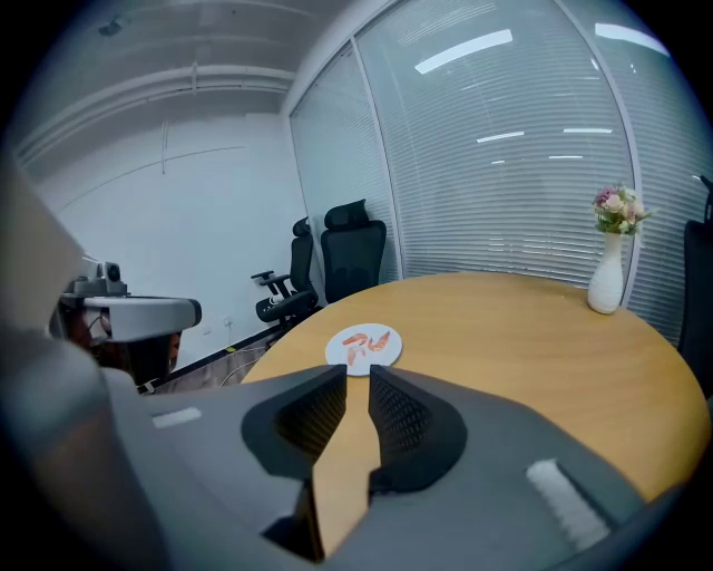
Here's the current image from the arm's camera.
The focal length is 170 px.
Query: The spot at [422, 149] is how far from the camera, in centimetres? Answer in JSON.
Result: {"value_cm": 63.0}
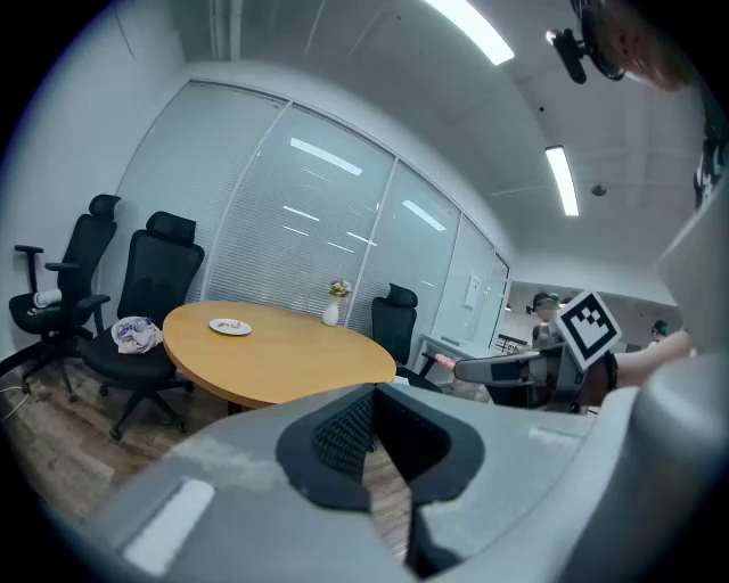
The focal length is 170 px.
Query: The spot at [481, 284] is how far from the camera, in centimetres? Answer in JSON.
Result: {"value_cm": 234.0}
